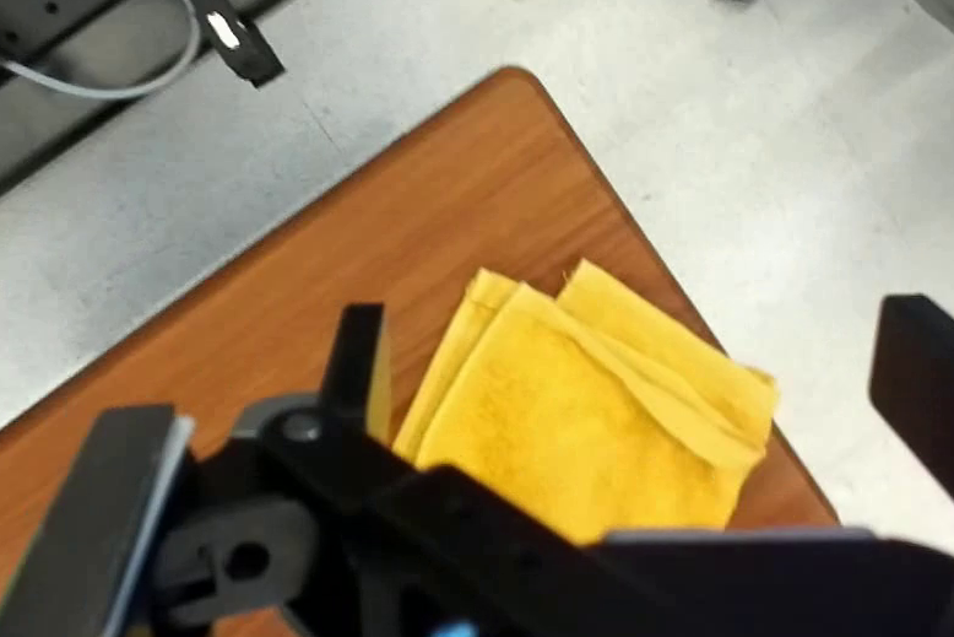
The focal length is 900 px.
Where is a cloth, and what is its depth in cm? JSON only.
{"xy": [585, 406], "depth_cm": 47.3}
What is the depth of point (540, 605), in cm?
7.8
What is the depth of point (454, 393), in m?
0.469
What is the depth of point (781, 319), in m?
1.271
